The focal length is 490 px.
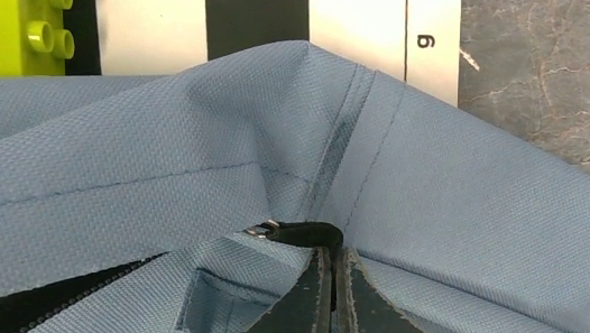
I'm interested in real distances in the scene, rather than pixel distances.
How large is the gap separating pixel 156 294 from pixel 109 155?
50mm

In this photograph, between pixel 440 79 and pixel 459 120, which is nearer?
pixel 459 120

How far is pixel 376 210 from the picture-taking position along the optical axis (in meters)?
0.153

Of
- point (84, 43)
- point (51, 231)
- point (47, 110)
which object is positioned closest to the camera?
point (51, 231)

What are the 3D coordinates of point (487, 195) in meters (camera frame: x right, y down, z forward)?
(0.063, 0.009, 0.153)

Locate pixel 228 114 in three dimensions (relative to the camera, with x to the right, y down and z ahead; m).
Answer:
(-0.018, -0.014, 0.135)

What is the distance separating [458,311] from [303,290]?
2.90 inches

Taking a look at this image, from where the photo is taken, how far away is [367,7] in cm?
18.3

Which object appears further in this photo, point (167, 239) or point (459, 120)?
point (459, 120)

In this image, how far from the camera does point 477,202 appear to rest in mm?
152

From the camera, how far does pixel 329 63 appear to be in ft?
0.491

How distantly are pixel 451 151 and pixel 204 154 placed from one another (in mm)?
78

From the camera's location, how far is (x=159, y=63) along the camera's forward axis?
0.182 meters

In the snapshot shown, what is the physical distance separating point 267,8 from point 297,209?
7.7 cm

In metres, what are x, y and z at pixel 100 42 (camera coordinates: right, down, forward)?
(-0.068, -0.043, 0.180)

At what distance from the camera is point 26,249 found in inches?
4.23

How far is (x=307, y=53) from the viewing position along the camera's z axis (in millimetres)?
148

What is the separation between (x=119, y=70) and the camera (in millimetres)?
182

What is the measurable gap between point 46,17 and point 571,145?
20.0 cm

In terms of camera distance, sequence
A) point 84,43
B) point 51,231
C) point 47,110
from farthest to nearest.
point 84,43, point 47,110, point 51,231

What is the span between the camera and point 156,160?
12.0 cm

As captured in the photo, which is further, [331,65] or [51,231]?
[331,65]

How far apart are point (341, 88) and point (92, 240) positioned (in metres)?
0.082
